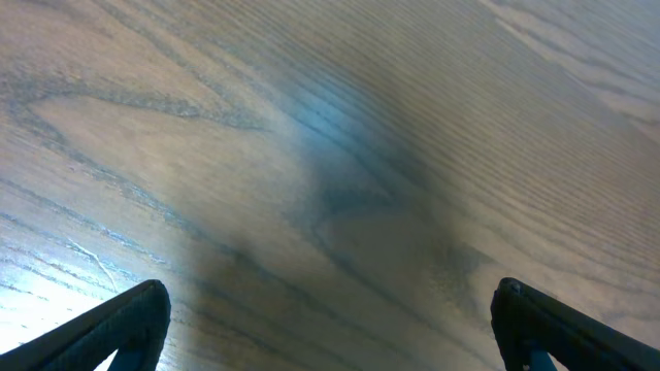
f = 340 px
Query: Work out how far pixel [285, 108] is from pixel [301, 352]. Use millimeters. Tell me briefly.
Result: Around 125 millimeters, point to point.
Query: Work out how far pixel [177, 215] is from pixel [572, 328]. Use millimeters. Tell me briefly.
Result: Around 148 millimeters, point to point.
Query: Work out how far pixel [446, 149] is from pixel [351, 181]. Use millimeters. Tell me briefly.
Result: Around 72 millimeters, point to point.
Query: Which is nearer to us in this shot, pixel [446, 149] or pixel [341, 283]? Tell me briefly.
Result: Pixel [341, 283] is nearer.
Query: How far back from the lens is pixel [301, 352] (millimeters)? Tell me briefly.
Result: That's 159 millimeters.
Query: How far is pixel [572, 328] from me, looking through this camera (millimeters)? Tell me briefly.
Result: 67 millimeters, roughly.
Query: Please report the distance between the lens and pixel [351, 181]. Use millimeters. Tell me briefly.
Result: It's about 187 millimeters away.
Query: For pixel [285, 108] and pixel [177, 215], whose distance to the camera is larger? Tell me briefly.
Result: Pixel [285, 108] sits farther back.
